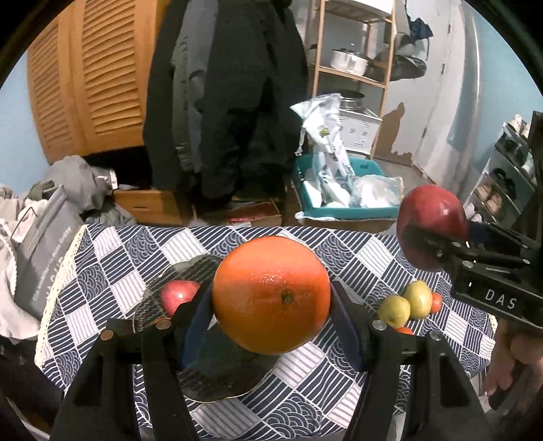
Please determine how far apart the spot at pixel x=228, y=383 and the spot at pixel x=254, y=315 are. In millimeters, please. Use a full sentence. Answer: The vector from the spot at pixel x=228, y=383 to the spot at pixel x=254, y=315 has a length of 248 mm.
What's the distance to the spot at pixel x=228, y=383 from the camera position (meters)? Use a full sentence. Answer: Seen from the camera, the spot at pixel x=228, y=383 lies at a depth of 0.237 m.
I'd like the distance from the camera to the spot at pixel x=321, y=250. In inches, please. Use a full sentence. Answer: From where the picture was taken, the spot at pixel x=321, y=250 is about 16.2 in away.
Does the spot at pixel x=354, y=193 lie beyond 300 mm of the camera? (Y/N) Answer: Y.
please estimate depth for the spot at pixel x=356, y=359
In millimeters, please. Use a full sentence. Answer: The distance from the camera to the spot at pixel x=356, y=359 is 63 mm.
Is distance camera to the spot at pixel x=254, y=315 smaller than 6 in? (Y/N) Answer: Y.
